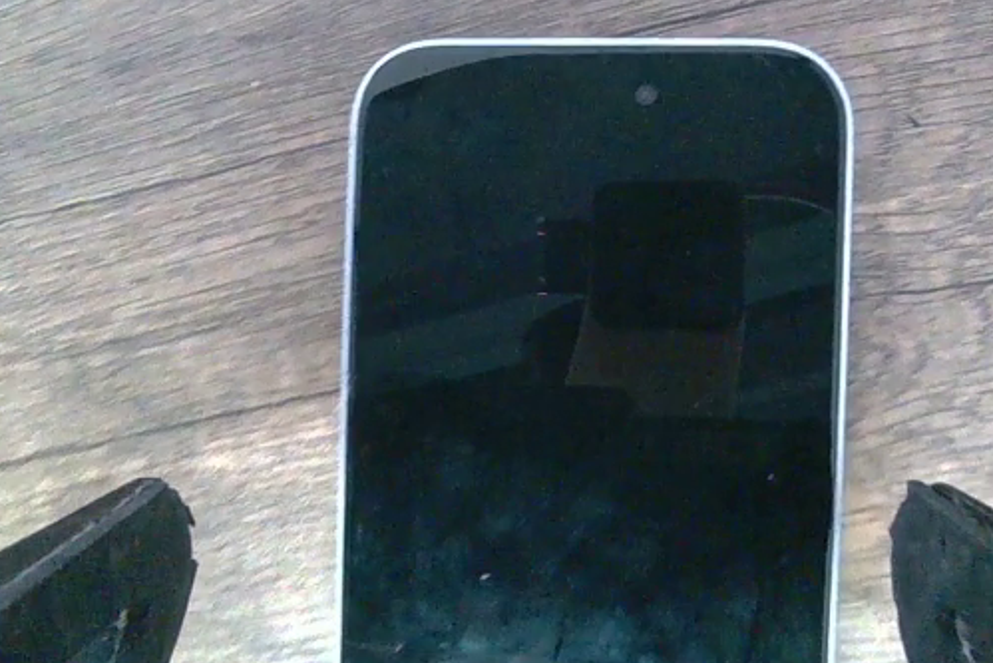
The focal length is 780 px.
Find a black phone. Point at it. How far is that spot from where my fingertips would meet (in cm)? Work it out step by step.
Where the fingertips would meet: at (540, 531), depth ≈ 9.5 cm
Black phone: at (599, 231), depth ≈ 11.2 cm
Forward = object depth − fingertip depth = 11.2 − 9.5 = 1.7 cm
Right of the fingertips ≈ 0.9 cm
Down from the fingertips ≈ -3.7 cm
Straight-line distance = √(forward² + right² + down²) = √(1.7² + 0.9² + (-3.7)²) = 4.2 cm
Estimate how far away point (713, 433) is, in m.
0.111
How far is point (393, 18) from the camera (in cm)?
12.5
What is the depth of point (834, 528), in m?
0.111
